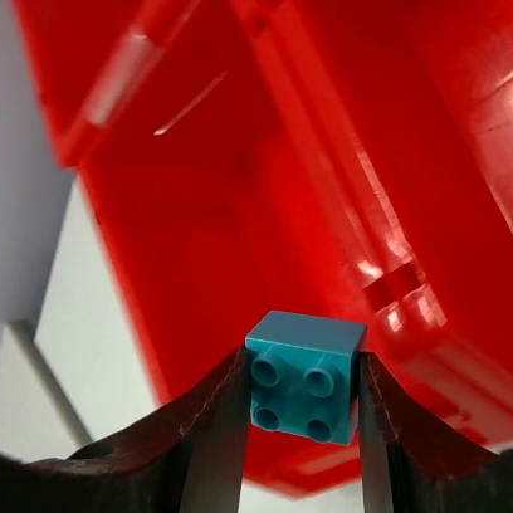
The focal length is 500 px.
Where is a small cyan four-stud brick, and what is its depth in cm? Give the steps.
Pixel: (304, 390)
Edges: (295, 434), (307, 316)
Apparent size = sqrt((307 - 295)^2 + (434 - 316)^2) = 119 px
True size: about 3.5 cm
Distance = focal length * true size / apparent size = 500 * 3.5 / 119 = 14.7 cm
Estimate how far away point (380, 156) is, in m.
0.127
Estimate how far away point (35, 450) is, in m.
0.462
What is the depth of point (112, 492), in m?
0.051
